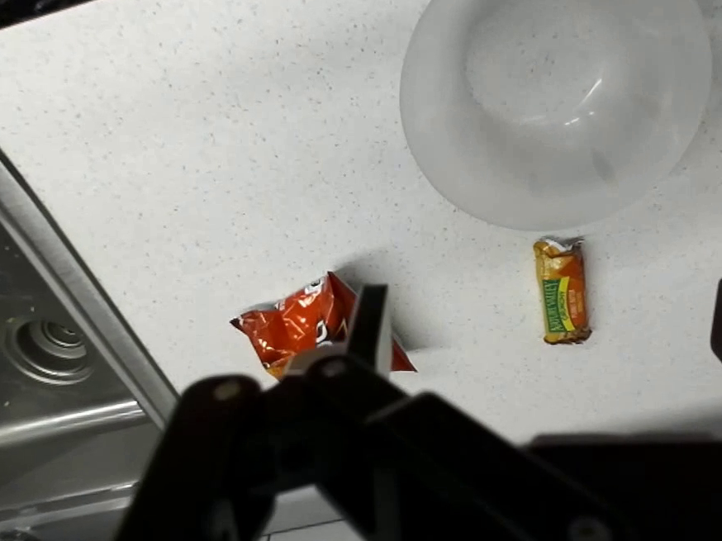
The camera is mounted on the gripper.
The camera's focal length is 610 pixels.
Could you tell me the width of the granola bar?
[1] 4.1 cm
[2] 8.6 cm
[1] 4.1 cm
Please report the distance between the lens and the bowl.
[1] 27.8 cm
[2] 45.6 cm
[2] 45.6 cm
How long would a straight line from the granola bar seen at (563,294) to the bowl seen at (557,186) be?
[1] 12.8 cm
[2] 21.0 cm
[1] 12.8 cm
